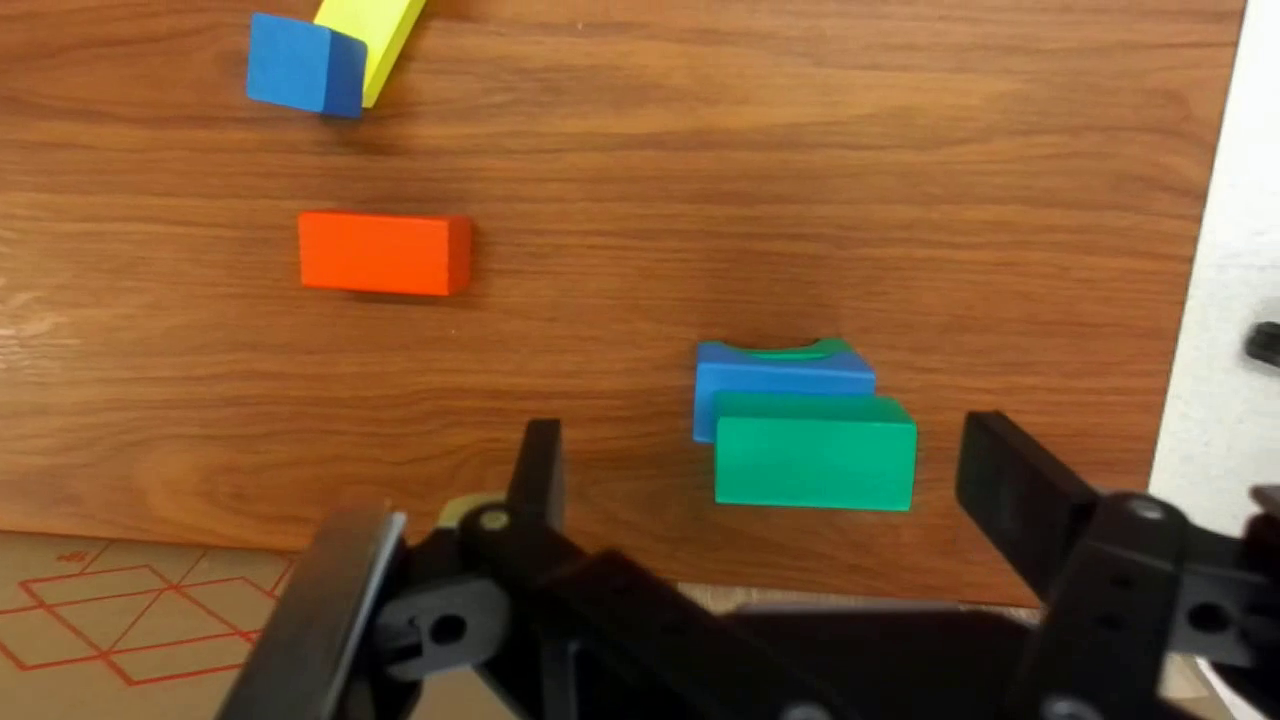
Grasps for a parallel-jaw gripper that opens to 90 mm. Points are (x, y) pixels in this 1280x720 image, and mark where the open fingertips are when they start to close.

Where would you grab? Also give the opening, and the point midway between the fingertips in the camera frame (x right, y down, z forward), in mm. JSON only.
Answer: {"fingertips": [[784, 311], [796, 521]], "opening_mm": 80, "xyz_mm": [54, 21, 267]}

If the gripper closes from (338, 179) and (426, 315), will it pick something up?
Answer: Yes

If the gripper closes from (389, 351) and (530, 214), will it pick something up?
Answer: No

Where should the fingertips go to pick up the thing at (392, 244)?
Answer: [[398, 188], [400, 309]]

